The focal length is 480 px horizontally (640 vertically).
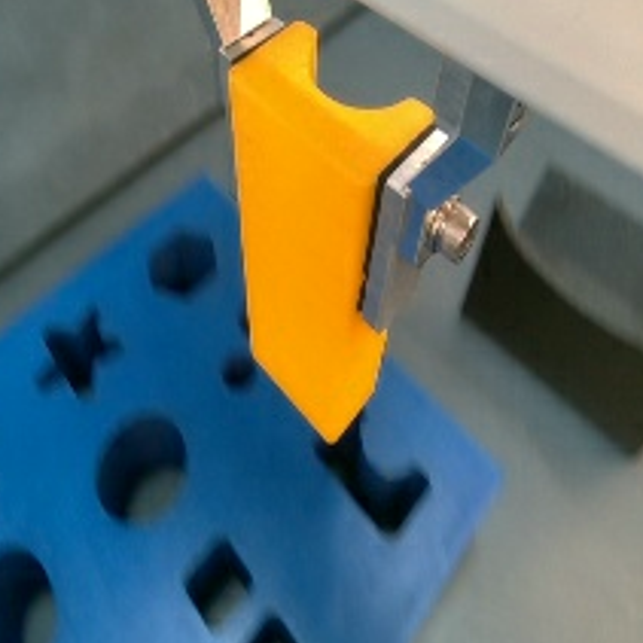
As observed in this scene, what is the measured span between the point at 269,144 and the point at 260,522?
13.3cm

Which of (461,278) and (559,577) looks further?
(461,278)

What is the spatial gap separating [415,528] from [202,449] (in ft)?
0.332

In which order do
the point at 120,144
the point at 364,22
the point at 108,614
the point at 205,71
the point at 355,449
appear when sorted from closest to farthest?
the point at 108,614, the point at 355,449, the point at 120,144, the point at 205,71, the point at 364,22

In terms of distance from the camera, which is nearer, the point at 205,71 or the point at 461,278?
the point at 461,278

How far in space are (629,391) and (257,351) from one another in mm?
205

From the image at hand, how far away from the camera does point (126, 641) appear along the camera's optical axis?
0.184 metres

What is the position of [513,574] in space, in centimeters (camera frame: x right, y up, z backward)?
(9.9, -9.9, -25.3)

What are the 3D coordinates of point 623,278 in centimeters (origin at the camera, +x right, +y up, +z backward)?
(20.2, 2.1, -33.4)

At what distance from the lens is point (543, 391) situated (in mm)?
306

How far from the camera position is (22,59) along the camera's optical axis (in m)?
0.325

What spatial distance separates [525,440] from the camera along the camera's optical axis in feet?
0.949

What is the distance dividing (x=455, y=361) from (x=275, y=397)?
0.435ft

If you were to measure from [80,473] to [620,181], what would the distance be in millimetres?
423

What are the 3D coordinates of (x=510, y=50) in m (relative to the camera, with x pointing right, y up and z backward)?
(0.027, 0.029, -0.070)

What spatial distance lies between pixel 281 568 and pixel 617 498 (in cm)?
19.6

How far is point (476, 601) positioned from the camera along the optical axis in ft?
0.806

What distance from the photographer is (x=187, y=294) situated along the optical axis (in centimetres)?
32.6

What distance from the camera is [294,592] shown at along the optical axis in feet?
0.643

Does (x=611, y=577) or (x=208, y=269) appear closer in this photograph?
(x=611, y=577)

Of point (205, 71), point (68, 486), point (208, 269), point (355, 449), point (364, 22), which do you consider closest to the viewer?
point (68, 486)

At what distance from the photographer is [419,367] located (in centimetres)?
31.1

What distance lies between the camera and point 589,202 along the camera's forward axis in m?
0.349
